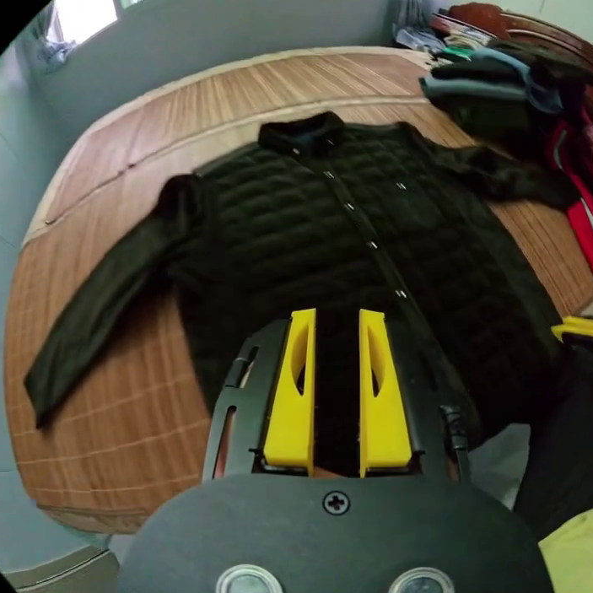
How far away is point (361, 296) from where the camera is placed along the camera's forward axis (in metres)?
0.307

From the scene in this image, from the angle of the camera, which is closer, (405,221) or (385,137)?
(405,221)

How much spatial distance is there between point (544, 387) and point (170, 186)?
2.456ft

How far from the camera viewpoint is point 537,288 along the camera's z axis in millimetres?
277

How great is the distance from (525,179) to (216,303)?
0.728 metres

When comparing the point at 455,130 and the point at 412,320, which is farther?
the point at 455,130

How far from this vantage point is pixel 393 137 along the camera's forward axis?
45.3 centimetres

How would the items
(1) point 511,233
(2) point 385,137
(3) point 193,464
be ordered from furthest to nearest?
(2) point 385,137 → (1) point 511,233 → (3) point 193,464

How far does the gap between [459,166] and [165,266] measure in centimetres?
57.7

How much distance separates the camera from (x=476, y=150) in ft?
1.266

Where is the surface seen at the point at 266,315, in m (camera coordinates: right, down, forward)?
(-0.040, 0.024, 0.310)

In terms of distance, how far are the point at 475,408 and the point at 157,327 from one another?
1.546 feet

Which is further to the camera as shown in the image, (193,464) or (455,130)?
(455,130)

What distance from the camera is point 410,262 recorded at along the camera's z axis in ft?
1.056

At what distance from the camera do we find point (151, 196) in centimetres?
45.8

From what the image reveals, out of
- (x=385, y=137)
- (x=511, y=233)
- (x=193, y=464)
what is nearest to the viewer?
(x=193, y=464)

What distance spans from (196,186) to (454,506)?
0.518 metres

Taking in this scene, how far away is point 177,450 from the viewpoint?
26.1 centimetres

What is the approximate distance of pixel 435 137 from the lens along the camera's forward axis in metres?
0.467

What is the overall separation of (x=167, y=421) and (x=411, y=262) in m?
0.416

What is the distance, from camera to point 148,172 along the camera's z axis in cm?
49.9

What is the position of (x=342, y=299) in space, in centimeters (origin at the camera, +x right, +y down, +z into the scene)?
(5.9, 0.3, 30.9)

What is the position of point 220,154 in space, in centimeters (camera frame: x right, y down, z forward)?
(-17.9, -31.7, 48.0)
